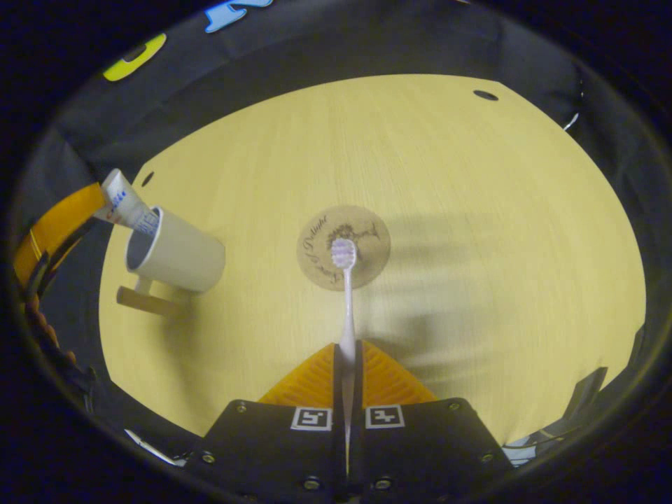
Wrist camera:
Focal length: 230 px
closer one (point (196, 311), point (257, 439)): point (257, 439)
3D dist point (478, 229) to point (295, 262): 8 inches
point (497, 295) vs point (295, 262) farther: point (295, 262)
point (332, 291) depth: 9 inches
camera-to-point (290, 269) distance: 9 inches
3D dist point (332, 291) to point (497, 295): 6 inches
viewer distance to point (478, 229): 8 inches
